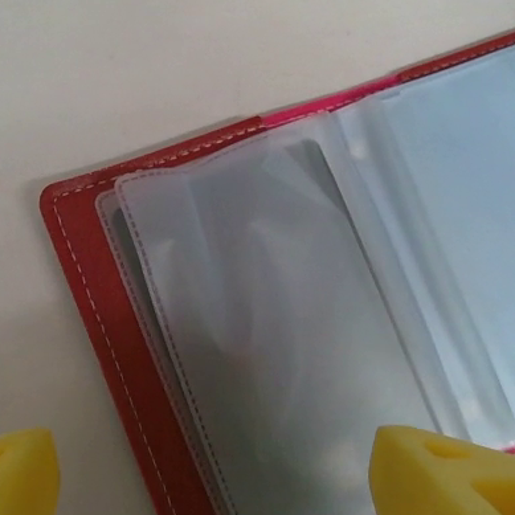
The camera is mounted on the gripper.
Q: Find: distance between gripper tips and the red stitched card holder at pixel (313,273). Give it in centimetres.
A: 5.2 cm
